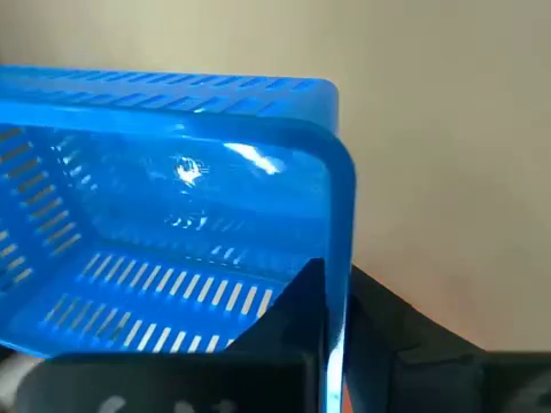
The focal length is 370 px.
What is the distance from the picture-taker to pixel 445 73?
23.4cm

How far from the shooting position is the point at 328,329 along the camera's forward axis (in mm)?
81

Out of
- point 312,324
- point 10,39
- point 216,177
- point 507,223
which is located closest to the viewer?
point 312,324

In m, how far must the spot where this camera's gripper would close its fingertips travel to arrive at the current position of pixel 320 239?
0.051

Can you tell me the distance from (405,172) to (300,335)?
0.209m

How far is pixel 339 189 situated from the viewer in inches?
2.71

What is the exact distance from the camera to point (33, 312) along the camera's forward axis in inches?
6.66

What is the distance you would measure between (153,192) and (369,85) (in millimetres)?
163

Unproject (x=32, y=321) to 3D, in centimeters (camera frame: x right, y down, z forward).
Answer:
(-10.5, 5.0, 16.5)

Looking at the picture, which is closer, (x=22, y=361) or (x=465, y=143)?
(x=465, y=143)

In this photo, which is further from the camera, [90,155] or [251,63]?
[251,63]

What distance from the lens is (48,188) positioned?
0.587ft

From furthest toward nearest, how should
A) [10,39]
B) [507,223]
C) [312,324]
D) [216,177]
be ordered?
[10,39] → [507,223] → [216,177] → [312,324]

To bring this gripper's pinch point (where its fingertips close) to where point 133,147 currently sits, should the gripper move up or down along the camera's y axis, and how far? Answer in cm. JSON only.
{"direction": "up", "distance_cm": 4.6}

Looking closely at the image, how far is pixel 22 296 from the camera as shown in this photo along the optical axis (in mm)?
171

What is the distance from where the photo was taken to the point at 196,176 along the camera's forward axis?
0.164 meters

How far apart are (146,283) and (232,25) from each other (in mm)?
206

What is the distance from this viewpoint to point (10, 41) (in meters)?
0.354

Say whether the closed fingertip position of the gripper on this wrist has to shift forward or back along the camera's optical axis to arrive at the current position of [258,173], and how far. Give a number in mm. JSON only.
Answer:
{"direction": "forward", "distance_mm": 45}

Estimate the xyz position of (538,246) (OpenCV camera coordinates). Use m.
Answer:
(0.166, 0.025, 0.223)

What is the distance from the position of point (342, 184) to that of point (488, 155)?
0.204m

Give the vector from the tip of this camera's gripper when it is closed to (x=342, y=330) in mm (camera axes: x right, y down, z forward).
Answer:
(-1, 8, -26)

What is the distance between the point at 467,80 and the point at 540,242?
11.2 cm

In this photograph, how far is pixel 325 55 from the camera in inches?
10.36

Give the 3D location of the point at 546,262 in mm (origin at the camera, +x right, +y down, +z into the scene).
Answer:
(171, 35, 222)

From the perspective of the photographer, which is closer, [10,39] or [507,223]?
[507,223]

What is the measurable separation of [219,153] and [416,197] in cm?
15.1
